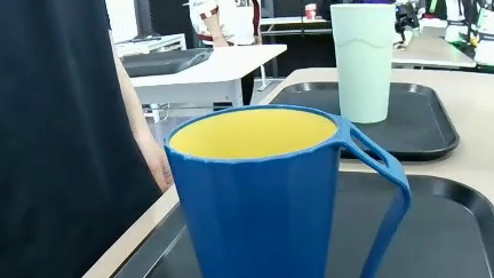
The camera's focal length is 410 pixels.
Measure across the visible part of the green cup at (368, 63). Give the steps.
True size ≈ 7.2 cm
Endpoints: (337, 63), (391, 63)
Size in the image = 391 - 337 = 54 px
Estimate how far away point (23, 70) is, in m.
0.289
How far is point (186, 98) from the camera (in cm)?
106.4
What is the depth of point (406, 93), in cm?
69.4
